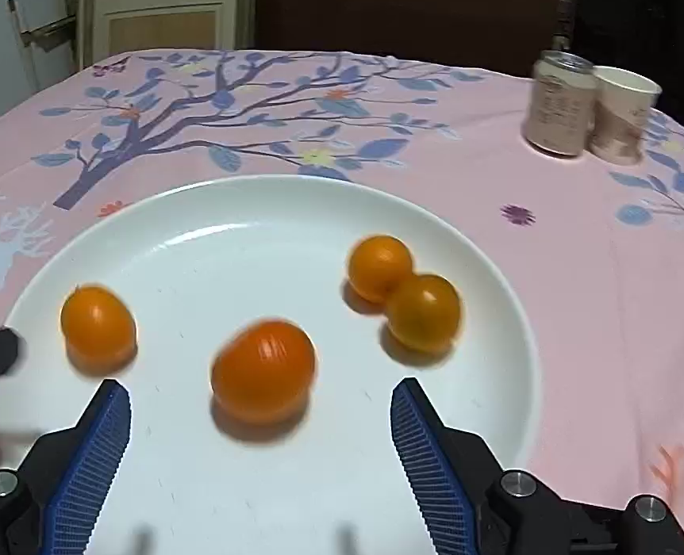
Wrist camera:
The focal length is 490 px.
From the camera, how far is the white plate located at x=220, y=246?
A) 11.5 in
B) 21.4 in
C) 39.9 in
A
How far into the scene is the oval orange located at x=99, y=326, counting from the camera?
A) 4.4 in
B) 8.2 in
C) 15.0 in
B
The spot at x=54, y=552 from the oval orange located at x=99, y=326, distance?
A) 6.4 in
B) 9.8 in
A
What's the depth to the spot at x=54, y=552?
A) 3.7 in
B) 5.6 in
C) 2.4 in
C
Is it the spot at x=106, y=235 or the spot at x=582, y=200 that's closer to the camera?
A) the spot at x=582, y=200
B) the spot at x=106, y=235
B
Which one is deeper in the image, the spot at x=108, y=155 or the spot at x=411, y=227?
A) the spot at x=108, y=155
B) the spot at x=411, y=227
A
